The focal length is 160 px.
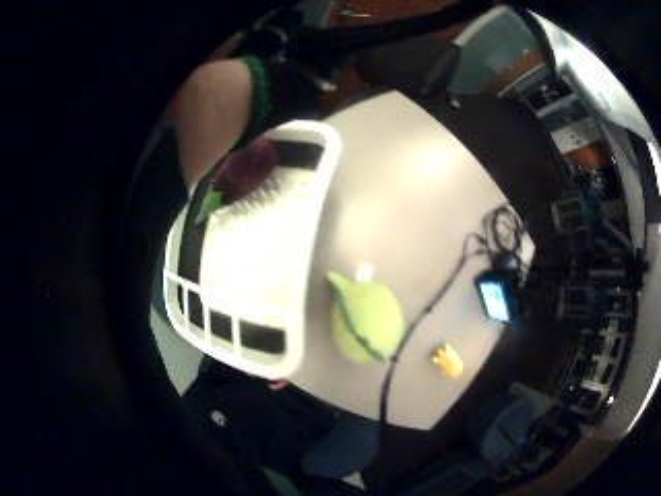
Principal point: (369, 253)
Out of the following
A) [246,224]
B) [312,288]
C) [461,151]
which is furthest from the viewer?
[461,151]

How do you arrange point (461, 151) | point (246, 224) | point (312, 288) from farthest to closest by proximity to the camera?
point (461, 151), point (312, 288), point (246, 224)

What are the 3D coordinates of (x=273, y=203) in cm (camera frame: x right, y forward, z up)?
(-14.5, 20.6, 7.6)

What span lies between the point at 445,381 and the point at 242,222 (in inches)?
22.05

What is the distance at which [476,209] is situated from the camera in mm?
365

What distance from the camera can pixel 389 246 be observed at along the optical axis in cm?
30.8

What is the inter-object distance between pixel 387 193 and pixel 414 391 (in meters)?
0.48

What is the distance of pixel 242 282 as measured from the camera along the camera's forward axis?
0.600ft

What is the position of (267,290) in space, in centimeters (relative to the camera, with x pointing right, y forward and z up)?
(-14.3, 19.1, -5.2)

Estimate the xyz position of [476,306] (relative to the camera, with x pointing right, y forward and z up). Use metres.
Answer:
(0.277, 0.344, -0.140)

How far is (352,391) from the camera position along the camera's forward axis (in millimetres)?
265

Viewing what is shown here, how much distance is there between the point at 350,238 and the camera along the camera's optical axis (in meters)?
0.29

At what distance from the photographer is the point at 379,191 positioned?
12.37 inches

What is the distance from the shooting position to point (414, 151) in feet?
1.13

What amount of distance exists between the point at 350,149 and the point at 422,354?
493 millimetres

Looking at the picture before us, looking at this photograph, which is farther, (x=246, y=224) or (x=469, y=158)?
(x=469, y=158)

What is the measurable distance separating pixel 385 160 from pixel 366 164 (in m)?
0.05

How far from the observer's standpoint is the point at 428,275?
31.9 cm

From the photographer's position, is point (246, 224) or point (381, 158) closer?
point (246, 224)

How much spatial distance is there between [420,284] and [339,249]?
0.18 m

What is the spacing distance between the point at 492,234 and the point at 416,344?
0.36 m

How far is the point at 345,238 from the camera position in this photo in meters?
0.29
